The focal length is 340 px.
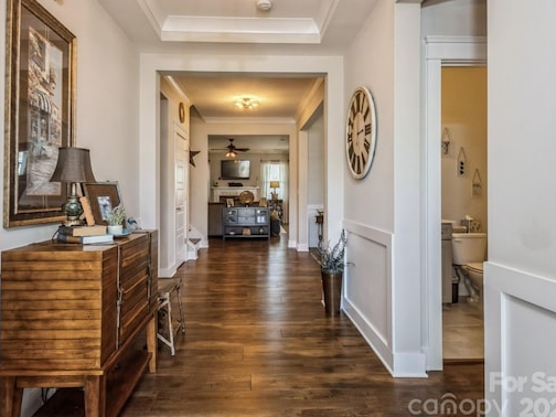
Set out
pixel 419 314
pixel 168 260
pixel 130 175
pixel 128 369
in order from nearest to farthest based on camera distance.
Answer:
1. pixel 128 369
2. pixel 419 314
3. pixel 130 175
4. pixel 168 260

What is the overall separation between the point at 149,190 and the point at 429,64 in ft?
8.25

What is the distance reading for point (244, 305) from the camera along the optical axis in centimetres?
344

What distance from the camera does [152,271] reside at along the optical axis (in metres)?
2.07

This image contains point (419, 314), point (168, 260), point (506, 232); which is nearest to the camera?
point (506, 232)

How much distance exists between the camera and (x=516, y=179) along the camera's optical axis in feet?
3.92

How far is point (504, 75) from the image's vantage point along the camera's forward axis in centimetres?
125

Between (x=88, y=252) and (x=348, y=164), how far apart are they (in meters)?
2.39

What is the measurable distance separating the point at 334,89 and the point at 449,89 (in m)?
1.38

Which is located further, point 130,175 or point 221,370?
point 130,175

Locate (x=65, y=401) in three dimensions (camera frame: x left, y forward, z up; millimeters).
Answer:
(1123, 1726, -1016)

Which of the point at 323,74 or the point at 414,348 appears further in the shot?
the point at 323,74

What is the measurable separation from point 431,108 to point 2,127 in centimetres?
239

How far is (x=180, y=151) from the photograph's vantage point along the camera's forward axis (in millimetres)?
5021

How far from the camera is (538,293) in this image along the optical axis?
3.61ft

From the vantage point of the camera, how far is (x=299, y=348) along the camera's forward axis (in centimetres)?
252

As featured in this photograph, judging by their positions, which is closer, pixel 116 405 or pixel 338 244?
pixel 116 405

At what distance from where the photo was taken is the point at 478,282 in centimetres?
347

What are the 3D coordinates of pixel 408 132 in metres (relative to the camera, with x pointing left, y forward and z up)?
(-0.81, 2.21, 0.48)

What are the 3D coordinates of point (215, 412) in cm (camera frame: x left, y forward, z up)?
(33, 177, -106)

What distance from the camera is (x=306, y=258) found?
6.01 m

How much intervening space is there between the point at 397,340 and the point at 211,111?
5.25 m

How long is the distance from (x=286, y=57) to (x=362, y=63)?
2.62ft
